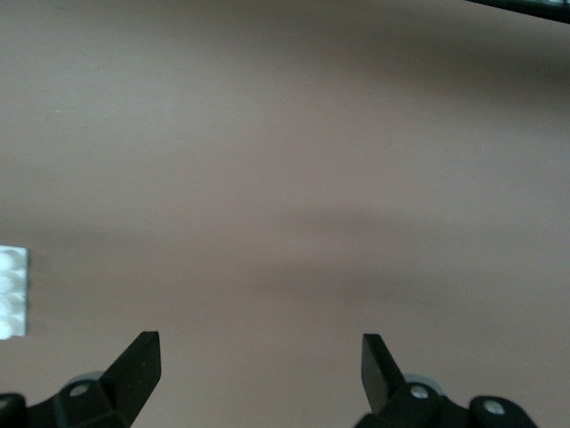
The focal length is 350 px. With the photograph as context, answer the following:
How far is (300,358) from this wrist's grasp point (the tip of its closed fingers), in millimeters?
388

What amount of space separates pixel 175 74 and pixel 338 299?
15.03 inches

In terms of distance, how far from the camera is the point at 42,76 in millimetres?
435

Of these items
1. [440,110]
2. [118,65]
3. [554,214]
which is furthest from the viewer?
[554,214]

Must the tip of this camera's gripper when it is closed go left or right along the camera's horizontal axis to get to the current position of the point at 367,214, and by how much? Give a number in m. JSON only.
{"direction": "right", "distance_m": 0.124}

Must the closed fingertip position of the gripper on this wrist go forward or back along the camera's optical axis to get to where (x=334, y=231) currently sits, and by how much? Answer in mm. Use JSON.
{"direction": "forward", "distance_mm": 325}

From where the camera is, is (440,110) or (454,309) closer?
(440,110)

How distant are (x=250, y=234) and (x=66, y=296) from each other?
27.6 cm

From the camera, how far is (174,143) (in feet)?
1.50

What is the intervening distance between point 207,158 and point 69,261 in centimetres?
24.1

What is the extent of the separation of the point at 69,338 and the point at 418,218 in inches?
20.92

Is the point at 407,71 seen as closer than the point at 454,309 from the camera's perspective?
Yes

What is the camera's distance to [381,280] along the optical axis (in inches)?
19.87

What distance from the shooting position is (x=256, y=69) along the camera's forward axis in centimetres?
44.8

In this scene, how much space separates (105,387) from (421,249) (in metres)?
0.46

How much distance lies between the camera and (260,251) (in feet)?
1.60

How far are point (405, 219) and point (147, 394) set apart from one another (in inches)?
16.78

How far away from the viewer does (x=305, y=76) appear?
453 millimetres

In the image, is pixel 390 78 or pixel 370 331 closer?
pixel 390 78

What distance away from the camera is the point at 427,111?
0.47 metres

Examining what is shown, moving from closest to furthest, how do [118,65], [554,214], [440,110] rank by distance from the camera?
[118,65] < [440,110] < [554,214]

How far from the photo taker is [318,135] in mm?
466

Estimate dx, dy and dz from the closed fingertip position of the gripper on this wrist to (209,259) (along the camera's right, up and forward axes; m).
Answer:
(-0.098, -0.003, 0.322)

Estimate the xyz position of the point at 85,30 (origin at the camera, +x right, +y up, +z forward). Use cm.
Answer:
(-25.4, 23.2, 42.9)

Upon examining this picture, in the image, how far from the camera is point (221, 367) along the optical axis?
51.3cm

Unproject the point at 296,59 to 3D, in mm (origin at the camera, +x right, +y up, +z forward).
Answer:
(12, 204, 448)

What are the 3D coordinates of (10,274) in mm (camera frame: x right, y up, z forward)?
(-375, -80, 462)
